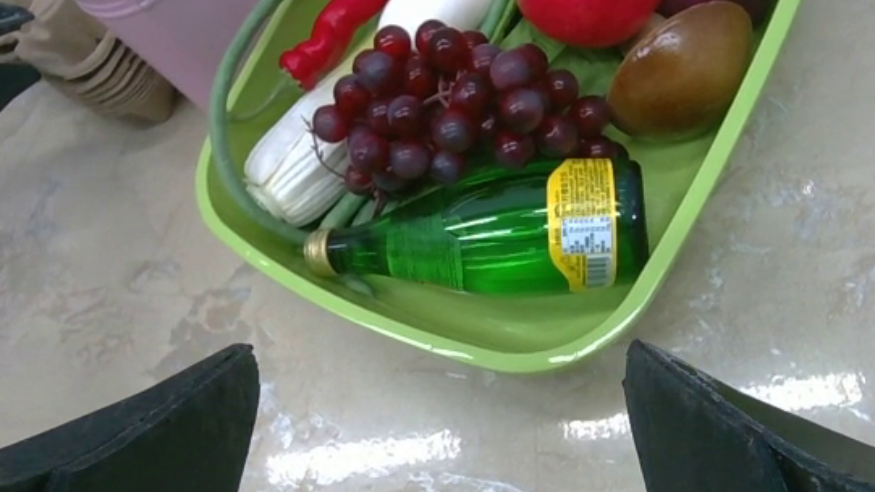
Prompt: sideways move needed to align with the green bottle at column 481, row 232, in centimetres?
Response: 1.9 centimetres right or so.

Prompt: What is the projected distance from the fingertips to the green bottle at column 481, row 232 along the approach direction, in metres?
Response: Approximately 0.141 metres.

